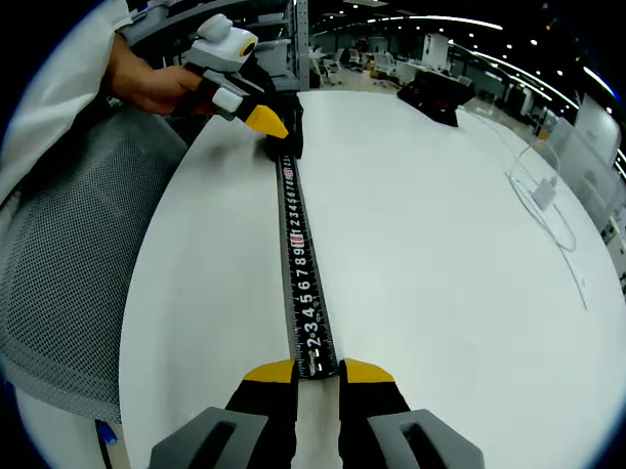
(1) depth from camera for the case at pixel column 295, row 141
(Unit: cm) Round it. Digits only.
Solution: 25
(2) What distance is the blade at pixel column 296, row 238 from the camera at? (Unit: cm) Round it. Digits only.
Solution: 17
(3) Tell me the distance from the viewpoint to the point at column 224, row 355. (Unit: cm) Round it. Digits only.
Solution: 12
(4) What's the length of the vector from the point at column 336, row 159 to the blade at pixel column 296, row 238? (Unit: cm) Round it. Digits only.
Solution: 13
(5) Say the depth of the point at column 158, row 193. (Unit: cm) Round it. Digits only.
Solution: 27
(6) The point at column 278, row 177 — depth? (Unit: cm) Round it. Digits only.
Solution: 23
